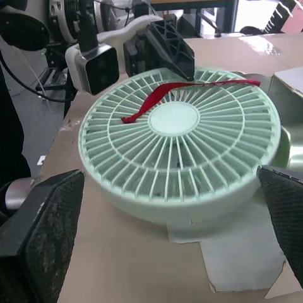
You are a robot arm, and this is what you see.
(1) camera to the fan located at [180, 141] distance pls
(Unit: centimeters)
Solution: I'd say 16.5 cm.
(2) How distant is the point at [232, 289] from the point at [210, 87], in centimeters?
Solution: I get 14.5 cm.
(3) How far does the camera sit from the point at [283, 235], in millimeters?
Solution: It's roughly 82 mm from the lens.
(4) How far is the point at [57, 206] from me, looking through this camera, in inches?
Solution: It's roughly 2.8 in from the lens.
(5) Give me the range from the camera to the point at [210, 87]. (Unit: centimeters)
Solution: It's 19.8 cm away.
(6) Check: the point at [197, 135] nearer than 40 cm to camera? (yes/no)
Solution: yes
